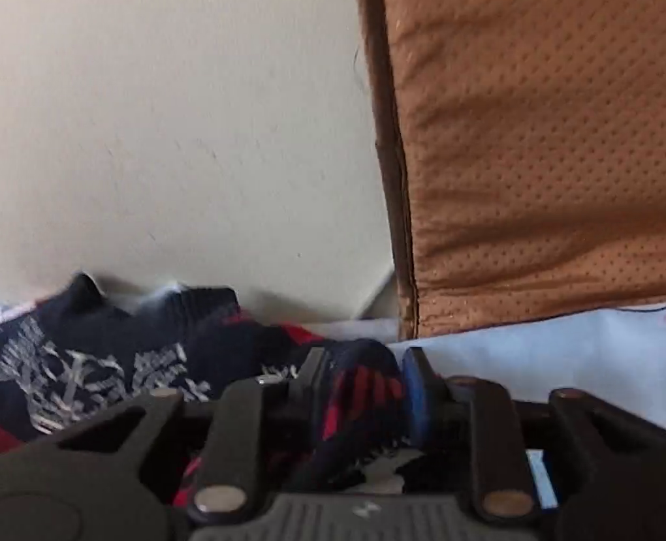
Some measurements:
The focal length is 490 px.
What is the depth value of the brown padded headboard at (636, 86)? 0.166 m
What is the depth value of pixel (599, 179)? 0.194 m
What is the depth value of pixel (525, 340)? 0.192 m
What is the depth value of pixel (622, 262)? 0.200 m
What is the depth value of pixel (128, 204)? 0.298 m
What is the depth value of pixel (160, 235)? 0.307 m
